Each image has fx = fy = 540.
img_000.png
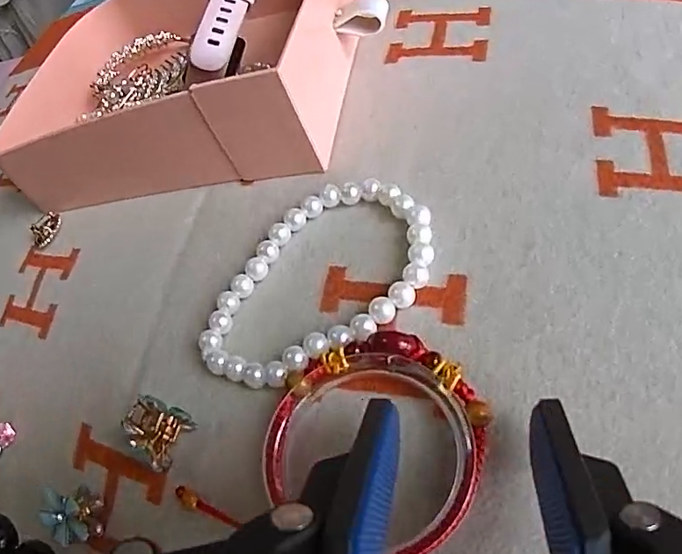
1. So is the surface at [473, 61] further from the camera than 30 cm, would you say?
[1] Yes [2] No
2
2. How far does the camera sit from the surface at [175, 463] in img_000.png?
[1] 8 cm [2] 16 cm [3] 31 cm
2
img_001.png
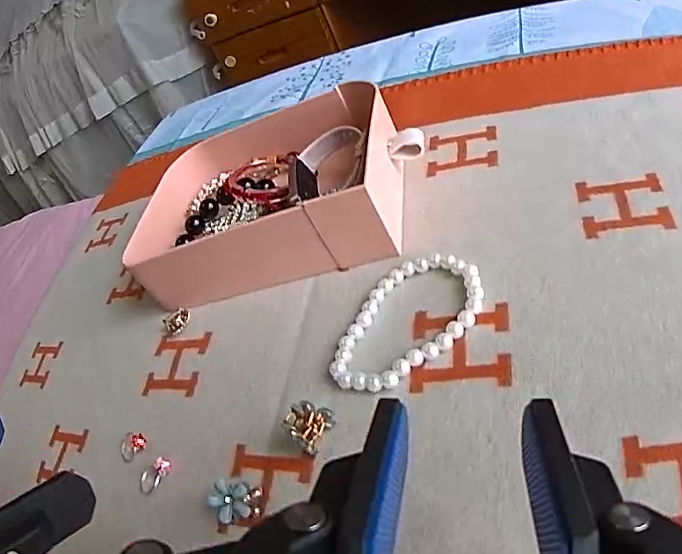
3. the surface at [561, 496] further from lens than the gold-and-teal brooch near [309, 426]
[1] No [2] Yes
1
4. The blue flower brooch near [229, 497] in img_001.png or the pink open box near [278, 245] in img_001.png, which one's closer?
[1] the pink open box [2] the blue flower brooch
2
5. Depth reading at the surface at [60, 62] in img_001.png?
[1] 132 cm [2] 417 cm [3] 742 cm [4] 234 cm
1
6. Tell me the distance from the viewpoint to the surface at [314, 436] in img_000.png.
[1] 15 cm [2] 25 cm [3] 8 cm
1
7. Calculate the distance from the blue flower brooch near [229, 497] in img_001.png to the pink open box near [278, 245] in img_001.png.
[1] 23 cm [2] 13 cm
2
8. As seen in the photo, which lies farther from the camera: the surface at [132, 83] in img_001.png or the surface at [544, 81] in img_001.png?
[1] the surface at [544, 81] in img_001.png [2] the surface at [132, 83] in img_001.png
2
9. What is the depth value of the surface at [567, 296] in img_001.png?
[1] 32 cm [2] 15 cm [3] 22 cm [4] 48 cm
3
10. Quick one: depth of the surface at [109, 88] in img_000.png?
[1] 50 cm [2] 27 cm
2
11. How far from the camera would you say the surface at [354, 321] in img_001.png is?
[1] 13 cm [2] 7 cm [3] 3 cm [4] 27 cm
4
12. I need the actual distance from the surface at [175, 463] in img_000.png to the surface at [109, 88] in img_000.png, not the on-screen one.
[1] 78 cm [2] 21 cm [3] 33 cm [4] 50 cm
2
